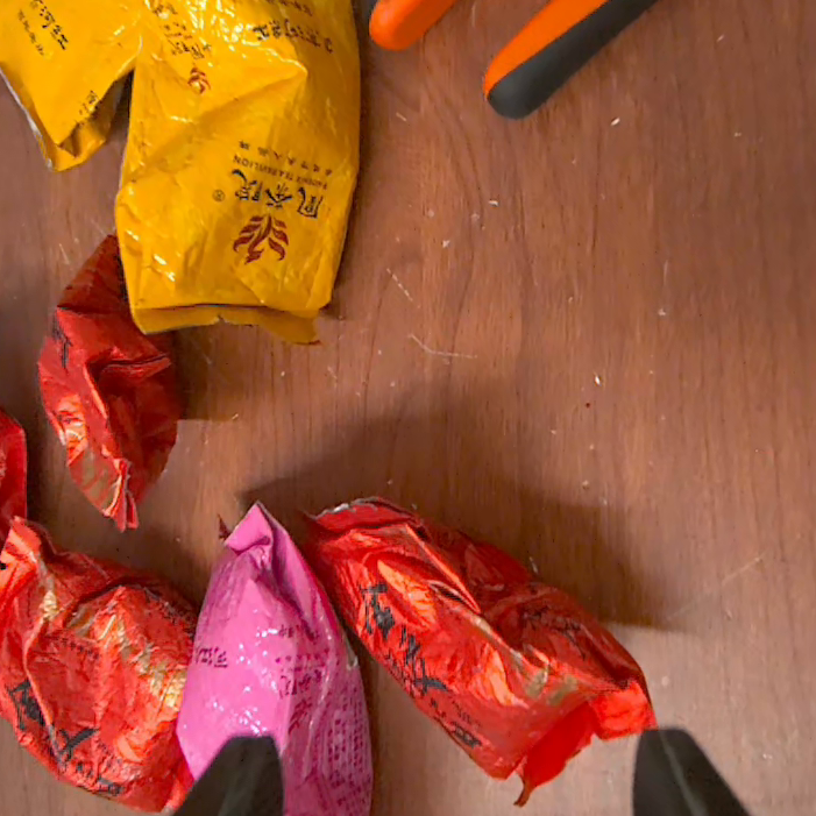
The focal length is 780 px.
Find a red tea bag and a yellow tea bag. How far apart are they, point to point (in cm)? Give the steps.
Red tea bag: pixel (503, 657), depth ≈ 17.7 cm
Yellow tea bag: pixel (239, 171), depth ≈ 19.1 cm
Gap across the image ≈ 12.3 cm
Depth gap = 19.1 - 17.7 = 1.4 cm
Distance = sqrt(gap across the image^2 + depth gap^2) = sqrt(12.3^2 + 1.4^2) = 12.4 cm
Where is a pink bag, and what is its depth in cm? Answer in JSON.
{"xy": [270, 666], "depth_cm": 19.0}
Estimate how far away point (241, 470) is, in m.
0.245
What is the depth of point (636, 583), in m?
0.202
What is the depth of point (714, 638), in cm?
19.5
